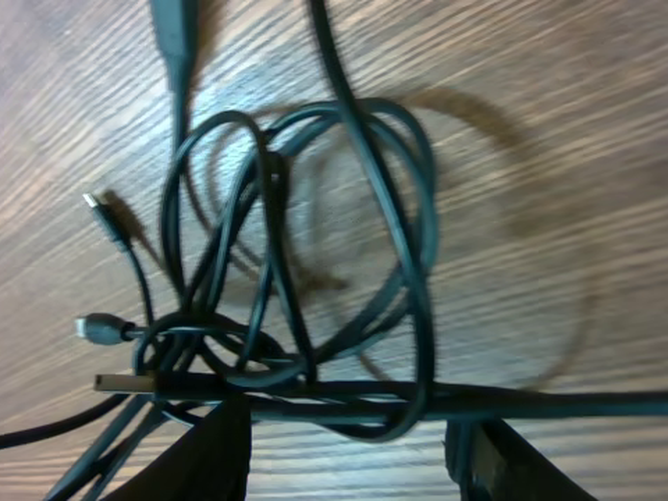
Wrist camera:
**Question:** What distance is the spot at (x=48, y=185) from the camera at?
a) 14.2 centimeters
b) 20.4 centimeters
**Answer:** b

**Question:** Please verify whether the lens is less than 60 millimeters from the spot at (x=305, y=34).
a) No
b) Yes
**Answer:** a

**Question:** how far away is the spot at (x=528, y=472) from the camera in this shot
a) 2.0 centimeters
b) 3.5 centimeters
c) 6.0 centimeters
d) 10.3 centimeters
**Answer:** c

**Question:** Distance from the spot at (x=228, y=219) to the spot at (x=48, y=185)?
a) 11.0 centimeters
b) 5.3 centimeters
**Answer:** a

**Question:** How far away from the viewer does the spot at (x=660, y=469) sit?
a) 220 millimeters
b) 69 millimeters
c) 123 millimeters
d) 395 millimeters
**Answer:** c

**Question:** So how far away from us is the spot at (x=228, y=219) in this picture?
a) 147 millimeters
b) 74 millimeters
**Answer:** a

